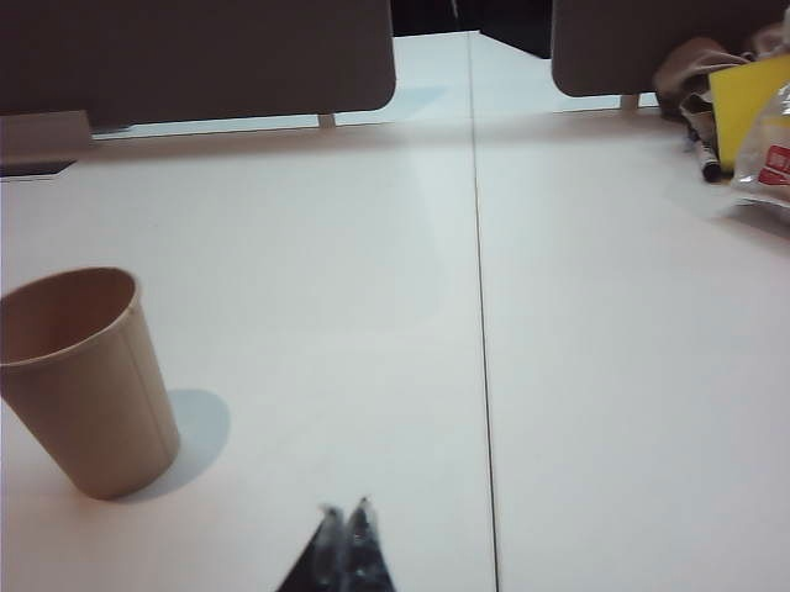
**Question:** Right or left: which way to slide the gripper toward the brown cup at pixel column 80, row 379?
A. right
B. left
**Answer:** B. left

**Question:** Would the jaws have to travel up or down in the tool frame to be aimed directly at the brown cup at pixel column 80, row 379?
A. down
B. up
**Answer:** A. down

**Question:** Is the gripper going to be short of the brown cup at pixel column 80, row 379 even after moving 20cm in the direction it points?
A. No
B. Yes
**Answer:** A. No

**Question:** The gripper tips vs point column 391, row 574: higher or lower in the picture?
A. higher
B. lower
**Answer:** A. higher

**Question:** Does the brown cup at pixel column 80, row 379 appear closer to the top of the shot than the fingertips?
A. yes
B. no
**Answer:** A. yes

